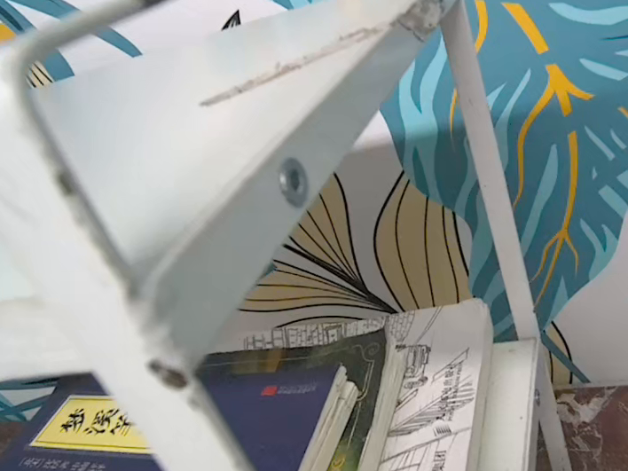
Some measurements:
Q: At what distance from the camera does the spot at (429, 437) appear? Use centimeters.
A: About 25.0 centimeters.
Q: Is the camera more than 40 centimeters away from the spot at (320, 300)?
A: Yes.
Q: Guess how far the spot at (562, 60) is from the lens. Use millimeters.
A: About 398 millimeters.
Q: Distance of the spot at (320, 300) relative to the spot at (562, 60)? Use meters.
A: About 0.295 meters.
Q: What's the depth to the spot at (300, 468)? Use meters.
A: About 0.229 meters.
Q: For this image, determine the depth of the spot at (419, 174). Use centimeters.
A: About 47.9 centimeters.
